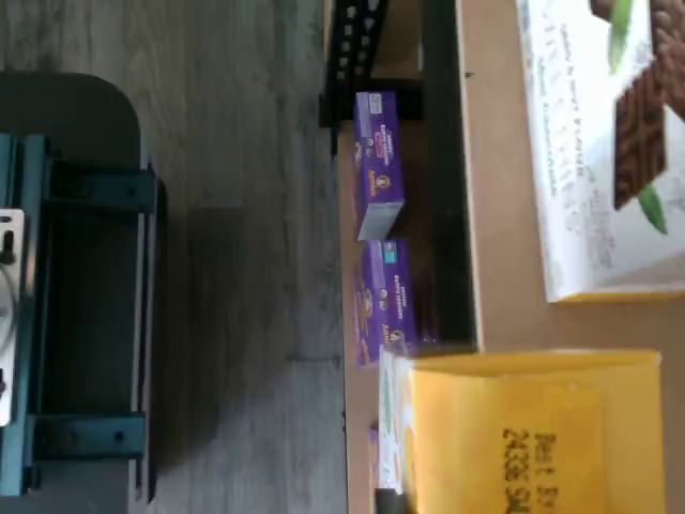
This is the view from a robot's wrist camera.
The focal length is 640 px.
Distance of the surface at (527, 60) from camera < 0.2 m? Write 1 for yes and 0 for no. 0
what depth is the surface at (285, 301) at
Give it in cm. The camera is 102 cm from the surface at (285, 301).
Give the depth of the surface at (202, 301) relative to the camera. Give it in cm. The camera is 101 cm from the surface at (202, 301).
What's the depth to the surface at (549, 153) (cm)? 27 cm from the camera.
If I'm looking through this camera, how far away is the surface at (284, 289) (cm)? 103 cm or so.
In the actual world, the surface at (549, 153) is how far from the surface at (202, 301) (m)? approx 0.81 m
